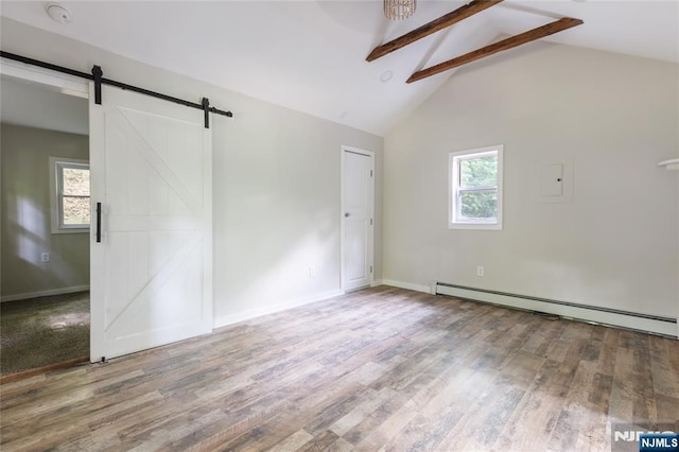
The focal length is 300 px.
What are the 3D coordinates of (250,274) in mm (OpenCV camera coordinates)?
(-1012, 551, 3471)

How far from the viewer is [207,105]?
3.01 m

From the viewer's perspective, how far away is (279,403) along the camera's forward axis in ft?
6.31

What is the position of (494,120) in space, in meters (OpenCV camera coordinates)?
(2.07, -1.41, 4.05)

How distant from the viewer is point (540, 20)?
310cm

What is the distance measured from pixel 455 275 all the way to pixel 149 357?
3820mm

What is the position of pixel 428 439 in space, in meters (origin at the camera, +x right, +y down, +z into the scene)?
(0.47, 1.13, 1.61)

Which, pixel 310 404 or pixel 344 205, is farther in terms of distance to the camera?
pixel 344 205

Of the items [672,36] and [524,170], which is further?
[524,170]

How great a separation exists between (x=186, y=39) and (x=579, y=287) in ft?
15.6

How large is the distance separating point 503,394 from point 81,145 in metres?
6.41

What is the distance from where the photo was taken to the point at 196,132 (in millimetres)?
2965

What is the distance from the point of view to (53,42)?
7.37ft

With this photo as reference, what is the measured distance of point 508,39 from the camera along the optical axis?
10.9 ft

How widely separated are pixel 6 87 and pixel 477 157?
554 cm

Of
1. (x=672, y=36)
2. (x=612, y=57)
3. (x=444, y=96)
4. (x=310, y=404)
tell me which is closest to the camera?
(x=310, y=404)

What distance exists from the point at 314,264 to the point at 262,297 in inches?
35.1

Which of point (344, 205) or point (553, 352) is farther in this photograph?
point (344, 205)

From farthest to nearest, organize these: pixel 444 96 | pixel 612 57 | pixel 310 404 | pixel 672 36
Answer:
pixel 444 96 → pixel 612 57 → pixel 672 36 → pixel 310 404

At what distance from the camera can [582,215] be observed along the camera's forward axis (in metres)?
3.45

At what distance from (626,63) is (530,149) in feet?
3.74

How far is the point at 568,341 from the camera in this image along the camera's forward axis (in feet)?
9.48

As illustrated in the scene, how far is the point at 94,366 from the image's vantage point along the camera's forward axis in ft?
7.85
